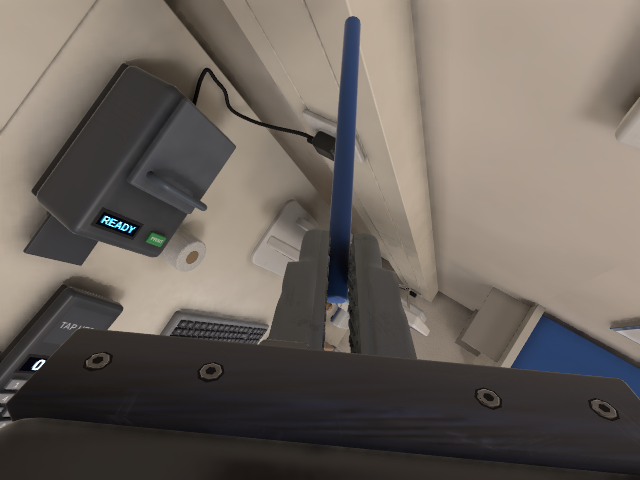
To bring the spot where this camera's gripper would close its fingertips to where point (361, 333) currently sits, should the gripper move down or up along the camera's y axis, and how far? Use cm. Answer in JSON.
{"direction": "down", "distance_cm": 2.0}

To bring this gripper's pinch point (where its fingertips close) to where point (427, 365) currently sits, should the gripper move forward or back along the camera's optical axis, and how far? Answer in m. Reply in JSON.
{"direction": "back", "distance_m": 0.089}

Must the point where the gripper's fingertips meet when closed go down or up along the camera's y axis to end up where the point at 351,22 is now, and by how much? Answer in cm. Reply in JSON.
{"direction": "up", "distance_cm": 13.4}

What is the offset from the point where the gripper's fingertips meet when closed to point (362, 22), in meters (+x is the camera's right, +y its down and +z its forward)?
(0.026, -0.181, 0.143)

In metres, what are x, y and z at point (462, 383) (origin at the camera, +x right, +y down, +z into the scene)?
(0.027, 0.027, 0.071)

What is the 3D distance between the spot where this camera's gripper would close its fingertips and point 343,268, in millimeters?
8

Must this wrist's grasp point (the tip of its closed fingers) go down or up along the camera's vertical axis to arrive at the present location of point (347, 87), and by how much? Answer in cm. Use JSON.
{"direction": "up", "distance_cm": 8.7}

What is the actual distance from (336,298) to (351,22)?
16.9cm

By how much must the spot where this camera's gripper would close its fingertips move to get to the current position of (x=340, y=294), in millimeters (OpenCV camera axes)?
(0, 17, -9)

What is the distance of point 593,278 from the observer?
682mm

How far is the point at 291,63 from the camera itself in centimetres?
42.7

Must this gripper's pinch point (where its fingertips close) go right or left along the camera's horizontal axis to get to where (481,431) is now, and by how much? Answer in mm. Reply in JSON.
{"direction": "right", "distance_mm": 18}

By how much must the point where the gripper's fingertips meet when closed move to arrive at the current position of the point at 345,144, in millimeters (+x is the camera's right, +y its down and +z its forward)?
(4, -52, 23)

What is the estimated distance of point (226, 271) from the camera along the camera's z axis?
2.889ft

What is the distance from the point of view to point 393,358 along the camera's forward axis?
0.08 meters

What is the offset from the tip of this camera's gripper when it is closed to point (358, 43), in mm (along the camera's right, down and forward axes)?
(14, -119, 56)

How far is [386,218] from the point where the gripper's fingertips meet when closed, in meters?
0.71

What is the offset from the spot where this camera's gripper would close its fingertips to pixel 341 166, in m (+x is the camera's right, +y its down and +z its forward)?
(0.002, -0.040, 0.018)
